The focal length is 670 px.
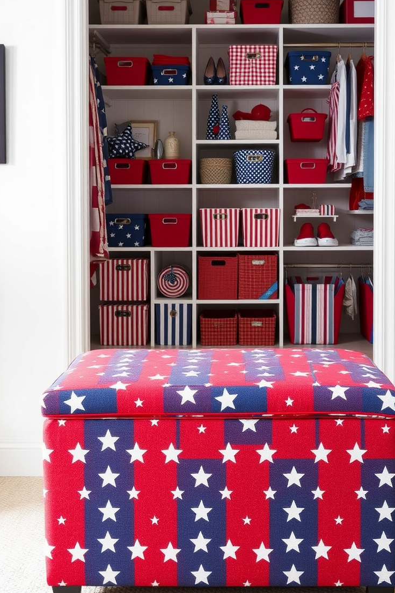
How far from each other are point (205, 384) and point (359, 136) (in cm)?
259

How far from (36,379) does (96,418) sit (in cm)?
112

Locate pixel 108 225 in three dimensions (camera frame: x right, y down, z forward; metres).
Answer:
(-0.55, -0.44, 4.14)

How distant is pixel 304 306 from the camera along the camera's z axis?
4.12m

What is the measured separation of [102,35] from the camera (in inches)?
161

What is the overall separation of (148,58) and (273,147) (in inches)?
40.1

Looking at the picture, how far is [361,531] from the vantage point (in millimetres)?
1696

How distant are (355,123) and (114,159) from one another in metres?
1.45

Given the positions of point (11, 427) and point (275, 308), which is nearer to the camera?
point (11, 427)

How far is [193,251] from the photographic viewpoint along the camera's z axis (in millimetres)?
4050

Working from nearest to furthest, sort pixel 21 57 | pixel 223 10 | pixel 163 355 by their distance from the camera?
pixel 163 355, pixel 21 57, pixel 223 10

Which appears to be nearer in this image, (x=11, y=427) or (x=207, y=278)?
(x=11, y=427)

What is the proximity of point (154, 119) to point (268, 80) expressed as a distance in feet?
2.80

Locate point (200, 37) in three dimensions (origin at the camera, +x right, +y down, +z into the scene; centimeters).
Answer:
(2, -159, 406)

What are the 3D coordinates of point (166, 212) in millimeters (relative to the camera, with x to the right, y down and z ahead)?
(-210, -564, 4474)

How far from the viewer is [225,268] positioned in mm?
4063

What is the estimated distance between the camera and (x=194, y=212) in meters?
4.04

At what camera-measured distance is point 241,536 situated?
5.62ft

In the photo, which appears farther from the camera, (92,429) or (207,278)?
(207,278)

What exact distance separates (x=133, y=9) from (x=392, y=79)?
1927 mm

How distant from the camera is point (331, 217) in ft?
13.5

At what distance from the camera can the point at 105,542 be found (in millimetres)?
1723

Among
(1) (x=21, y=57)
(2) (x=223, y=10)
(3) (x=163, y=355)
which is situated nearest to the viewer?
(3) (x=163, y=355)
